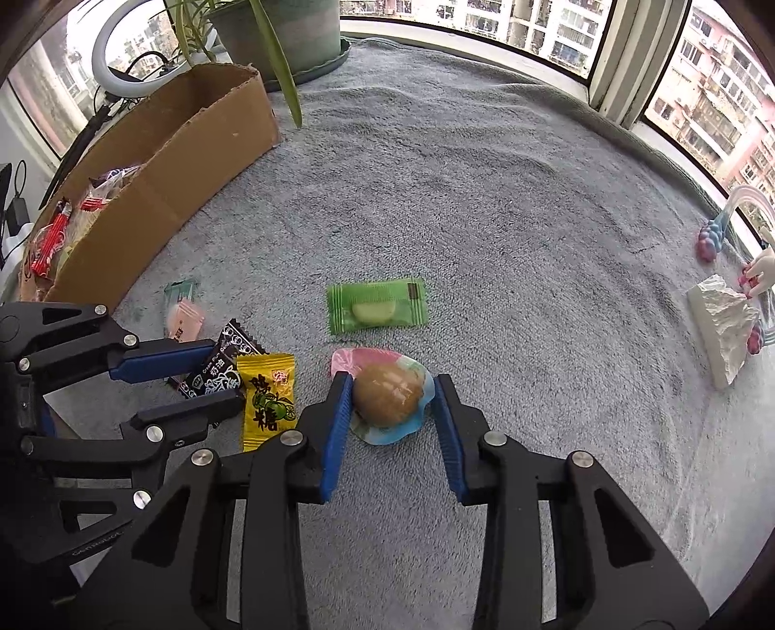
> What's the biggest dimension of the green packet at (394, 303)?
That's around 1.9 inches.
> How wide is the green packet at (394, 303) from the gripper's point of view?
The green packet at (394, 303): about 0.8 inches.
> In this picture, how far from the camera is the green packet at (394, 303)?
Close to 5.5 inches.
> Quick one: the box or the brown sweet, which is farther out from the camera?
Looks like the box.
